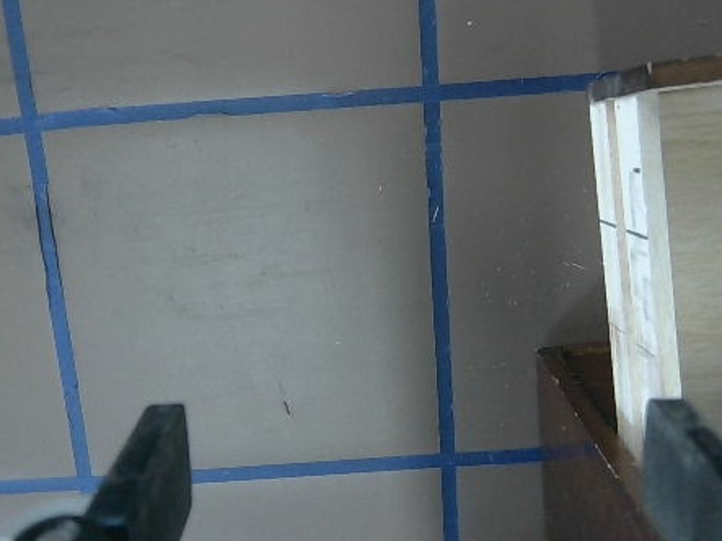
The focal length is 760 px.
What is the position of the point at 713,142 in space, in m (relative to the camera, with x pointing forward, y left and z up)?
(0.337, -0.157, 0.057)

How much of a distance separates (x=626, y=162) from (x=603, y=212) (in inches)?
1.70

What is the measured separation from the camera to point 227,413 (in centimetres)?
49.6

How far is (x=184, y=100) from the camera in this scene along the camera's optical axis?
1.462 feet

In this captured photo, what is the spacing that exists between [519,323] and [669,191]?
16.0 centimetres

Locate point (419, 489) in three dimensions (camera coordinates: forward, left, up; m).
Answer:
(0.509, -0.038, -0.143)

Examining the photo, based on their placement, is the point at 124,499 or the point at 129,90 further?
the point at 129,90

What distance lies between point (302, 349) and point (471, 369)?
10.8 centimetres

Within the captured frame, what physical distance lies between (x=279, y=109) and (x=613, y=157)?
206 mm

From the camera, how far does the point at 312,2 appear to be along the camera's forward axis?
1.415 ft

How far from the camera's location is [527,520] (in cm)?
51.5

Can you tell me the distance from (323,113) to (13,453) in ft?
0.984

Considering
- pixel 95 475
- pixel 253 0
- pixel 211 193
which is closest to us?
pixel 253 0

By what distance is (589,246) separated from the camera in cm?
46.7

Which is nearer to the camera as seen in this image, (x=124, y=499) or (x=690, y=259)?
(x=124, y=499)

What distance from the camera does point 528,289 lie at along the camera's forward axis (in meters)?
0.474

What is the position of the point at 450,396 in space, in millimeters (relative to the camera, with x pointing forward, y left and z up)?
(492, -57, -80)

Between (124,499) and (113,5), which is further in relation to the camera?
(113,5)

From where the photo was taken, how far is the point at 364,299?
1.563ft

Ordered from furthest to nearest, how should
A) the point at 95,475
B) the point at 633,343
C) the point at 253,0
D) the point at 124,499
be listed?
the point at 95,475 > the point at 253,0 > the point at 633,343 > the point at 124,499

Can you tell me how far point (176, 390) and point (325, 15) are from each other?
0.251 metres

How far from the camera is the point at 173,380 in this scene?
491 mm

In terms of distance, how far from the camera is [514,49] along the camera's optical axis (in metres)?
0.438
